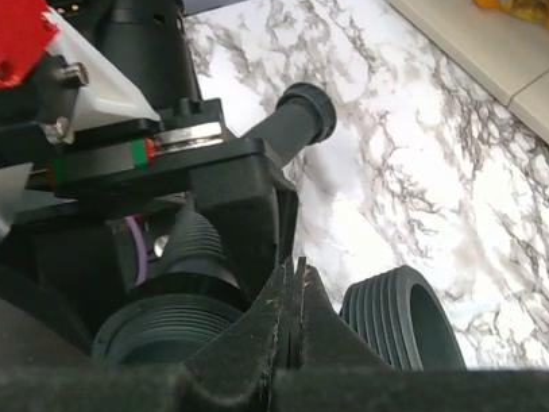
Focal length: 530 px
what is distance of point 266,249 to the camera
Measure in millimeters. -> I'd say 179 mm.
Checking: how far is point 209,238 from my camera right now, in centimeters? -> Its depth is about 25.0 cm.
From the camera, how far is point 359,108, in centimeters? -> I'd say 67.2 cm.
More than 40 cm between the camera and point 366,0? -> Yes
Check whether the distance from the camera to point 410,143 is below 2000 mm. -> Yes
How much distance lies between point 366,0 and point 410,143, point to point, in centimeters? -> Roughly 24.1 cm in a straight line.
